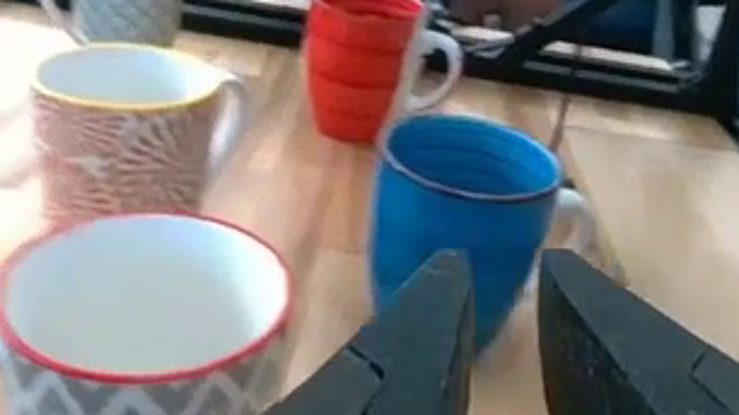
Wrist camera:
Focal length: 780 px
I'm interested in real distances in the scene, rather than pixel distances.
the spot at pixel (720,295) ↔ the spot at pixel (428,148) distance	17 centimeters
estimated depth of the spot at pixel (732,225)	46 centimeters
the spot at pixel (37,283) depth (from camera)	25 centimeters
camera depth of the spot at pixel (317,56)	57 centimeters
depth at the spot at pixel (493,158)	40 centimeters
